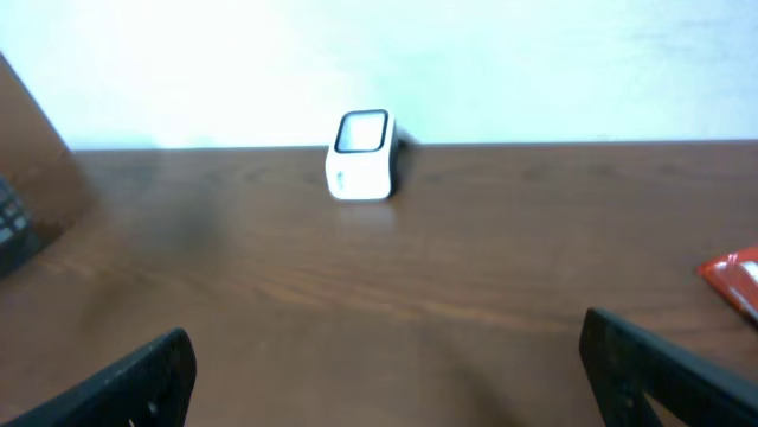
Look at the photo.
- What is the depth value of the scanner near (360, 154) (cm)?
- roughly 50.2 cm
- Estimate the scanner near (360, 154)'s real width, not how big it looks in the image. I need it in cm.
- roughly 9.2 cm
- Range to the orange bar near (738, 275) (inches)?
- roughly 12.3 in
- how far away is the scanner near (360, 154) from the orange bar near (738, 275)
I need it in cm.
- roughly 39.1 cm
